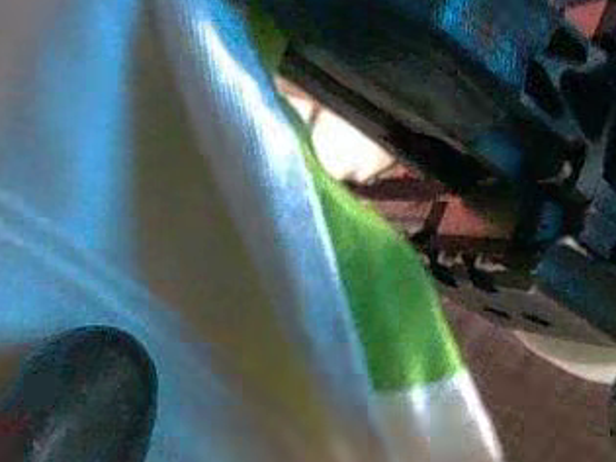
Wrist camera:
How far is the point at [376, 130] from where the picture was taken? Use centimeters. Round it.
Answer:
11 centimeters.
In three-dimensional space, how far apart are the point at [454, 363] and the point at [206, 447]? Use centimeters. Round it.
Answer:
3 centimeters.
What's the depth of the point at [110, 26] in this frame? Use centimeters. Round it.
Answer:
10 centimeters.
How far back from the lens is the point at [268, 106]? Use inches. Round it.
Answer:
4 inches.
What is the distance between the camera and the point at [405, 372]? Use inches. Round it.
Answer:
4 inches.
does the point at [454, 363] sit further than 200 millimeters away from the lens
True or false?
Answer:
False.
